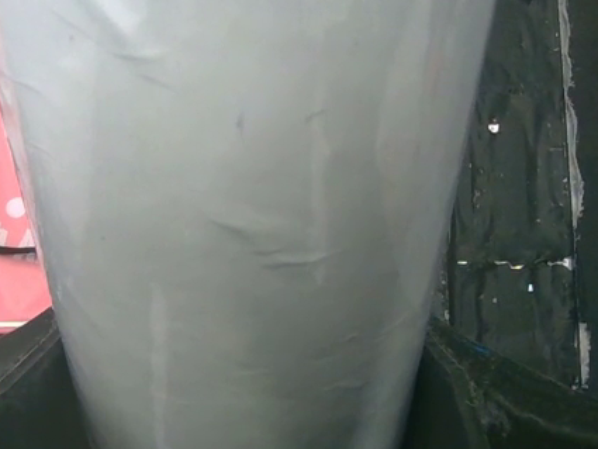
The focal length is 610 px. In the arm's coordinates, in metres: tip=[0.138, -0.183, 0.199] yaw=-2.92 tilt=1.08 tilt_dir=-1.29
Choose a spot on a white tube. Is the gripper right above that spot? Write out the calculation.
White tube: pixel (231, 26)
Where the gripper would land: (242, 297)
Gap right in the picture ≈ 0.010 m
Gap up in the picture ≈ 0.018 m
Picture right, in the arm's axes = (cos(yaw), sin(yaw)) = (cos(-2.92), sin(-2.92)) = (-0.976, -0.220)
Picture up, in the arm's axes = (-sin(yaw), cos(yaw)) = (0.220, -0.976)
Move = gap right · picture right + gap up · picture up = 0.010 · (-0.976, -0.220) + 0.018 · (0.220, -0.976) = (-0.006, -0.020) m
Goal = tip + move = (0.138, -0.183) + (-0.006, -0.020) = (0.132, -0.203) m
Length of the move = √((-0.006)² + (-0.020)²) = 0.021 m
Lined up (within 0.02 m)? 0.021 ≥ 0.02, so no
